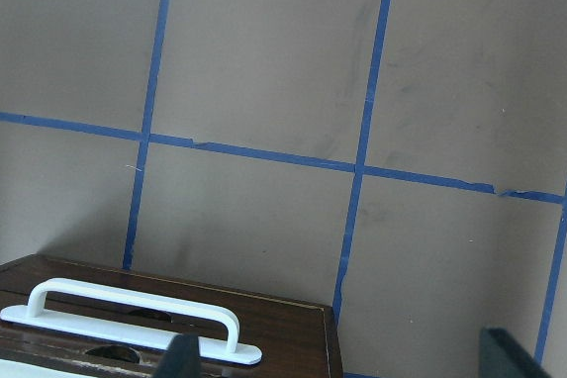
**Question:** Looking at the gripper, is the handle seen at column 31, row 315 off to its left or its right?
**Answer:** left

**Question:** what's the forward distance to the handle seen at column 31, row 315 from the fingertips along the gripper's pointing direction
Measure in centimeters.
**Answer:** about 19.4 centimeters

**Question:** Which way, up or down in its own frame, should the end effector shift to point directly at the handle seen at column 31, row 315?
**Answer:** down

